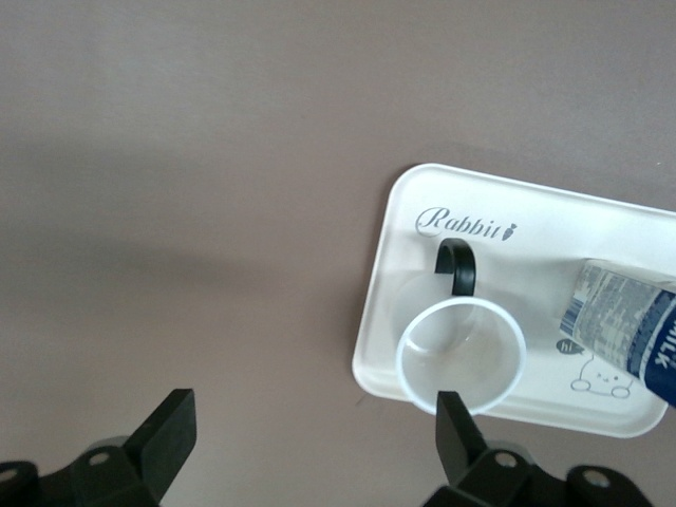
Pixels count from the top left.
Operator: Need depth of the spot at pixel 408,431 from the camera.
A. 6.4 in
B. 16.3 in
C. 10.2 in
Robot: B
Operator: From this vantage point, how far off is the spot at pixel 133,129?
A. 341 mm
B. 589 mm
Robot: A
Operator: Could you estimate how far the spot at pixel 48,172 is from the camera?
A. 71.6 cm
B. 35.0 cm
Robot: B
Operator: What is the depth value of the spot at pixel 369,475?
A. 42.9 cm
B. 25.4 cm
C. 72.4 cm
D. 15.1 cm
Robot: A
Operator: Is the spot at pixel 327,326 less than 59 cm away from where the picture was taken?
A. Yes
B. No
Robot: A
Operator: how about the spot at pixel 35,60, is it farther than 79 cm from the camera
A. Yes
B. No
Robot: B
